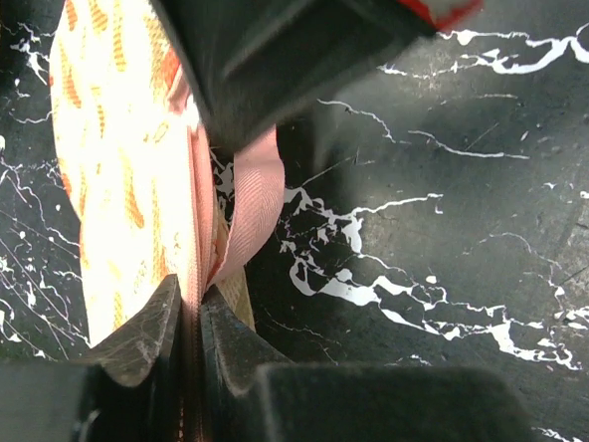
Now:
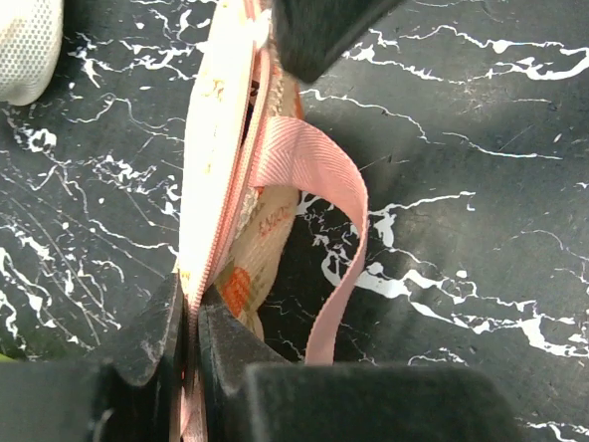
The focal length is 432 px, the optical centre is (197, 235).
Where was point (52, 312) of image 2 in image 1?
[15, 325]
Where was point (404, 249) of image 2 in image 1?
[373, 254]
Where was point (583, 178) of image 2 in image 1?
[550, 178]
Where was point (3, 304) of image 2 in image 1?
out of view
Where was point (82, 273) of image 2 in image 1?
[43, 284]
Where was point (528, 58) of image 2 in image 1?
[494, 50]
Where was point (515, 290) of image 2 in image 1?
[485, 295]
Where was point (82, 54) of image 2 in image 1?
[25, 47]
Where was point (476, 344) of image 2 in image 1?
[447, 351]
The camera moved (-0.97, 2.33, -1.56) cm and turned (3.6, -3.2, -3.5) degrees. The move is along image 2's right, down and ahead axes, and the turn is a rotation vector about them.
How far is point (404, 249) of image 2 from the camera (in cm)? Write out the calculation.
In image 1: (373, 254)
Lens distortion: small
With the camera's turn undone = (373, 254) rotated by (-3.6, 3.2, 3.5) degrees = (401, 294)
Shift in y = 294 - 249 = 45 px
Pixels from centre = 294 - 235 = 59 px
Depth = (focal length × move down - pixels from centre × move ahead) / shift = (432 × 2.33 - 59 × (-1.56)) / 45 = (1006.56 - (-92.04)) / 45 = 1098.6 / 45 = 24.4 cm
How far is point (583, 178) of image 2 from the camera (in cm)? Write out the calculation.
In image 1: (550, 178)
Lens distortion: too large to triangulate
Depth ≈ 20.2 cm
